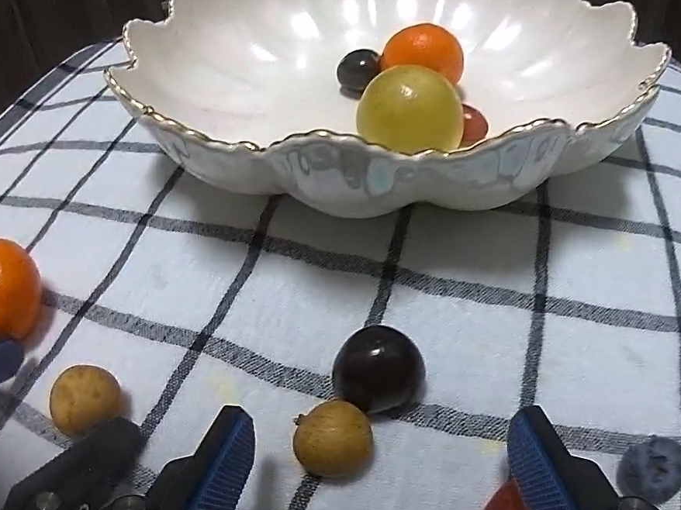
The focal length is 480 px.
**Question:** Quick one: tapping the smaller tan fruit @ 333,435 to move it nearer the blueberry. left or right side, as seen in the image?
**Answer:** left

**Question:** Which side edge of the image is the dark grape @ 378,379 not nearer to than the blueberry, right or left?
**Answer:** right

